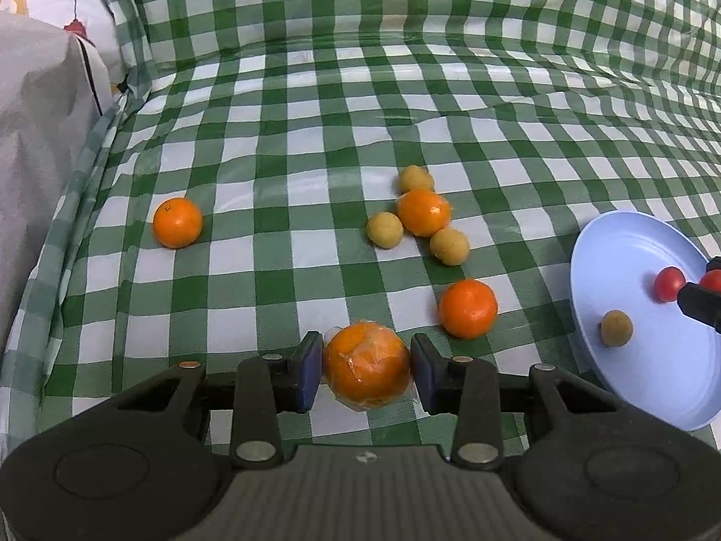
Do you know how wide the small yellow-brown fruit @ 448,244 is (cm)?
About 2.9 cm.

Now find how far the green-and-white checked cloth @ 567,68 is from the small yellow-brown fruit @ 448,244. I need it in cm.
About 41.0 cm.

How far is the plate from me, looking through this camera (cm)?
About 22.1 cm.

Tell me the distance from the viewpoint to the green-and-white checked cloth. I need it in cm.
About 46.4 cm.

